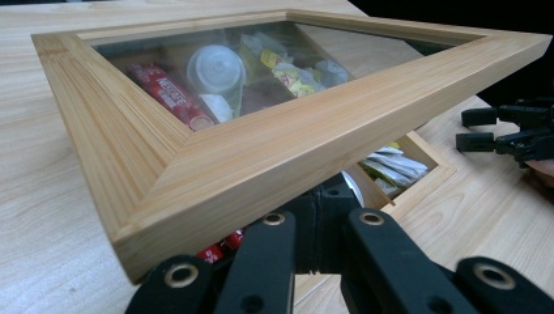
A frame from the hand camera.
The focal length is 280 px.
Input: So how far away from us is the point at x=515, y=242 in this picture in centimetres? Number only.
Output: 29.3
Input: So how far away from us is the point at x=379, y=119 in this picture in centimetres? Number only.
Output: 8.7
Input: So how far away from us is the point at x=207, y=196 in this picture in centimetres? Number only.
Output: 6.1
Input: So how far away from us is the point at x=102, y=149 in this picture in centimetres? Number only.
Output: 7.4
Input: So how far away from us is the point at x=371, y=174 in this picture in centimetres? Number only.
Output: 21.3
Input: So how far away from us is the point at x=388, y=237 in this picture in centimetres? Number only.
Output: 6.5
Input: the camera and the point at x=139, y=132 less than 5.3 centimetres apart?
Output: No.
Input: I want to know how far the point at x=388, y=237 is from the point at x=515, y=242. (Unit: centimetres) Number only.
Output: 32.6
